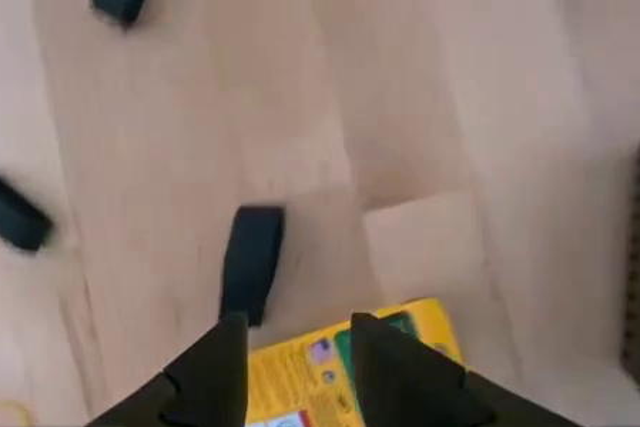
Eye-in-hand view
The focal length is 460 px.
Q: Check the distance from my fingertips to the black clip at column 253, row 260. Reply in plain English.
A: Distance is 8.7 cm.
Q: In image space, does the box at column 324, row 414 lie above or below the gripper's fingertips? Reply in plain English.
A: In the photo, the box at column 324, row 414 is below the gripper's fingertips.
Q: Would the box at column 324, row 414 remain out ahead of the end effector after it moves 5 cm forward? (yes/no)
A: Yes
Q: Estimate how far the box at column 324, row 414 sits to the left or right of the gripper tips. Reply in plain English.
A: Approximately 1.6 cm to the right.
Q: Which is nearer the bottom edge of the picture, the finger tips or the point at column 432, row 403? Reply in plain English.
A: The point at column 432, row 403 is nearer the bottom of the picture than the finger tips.
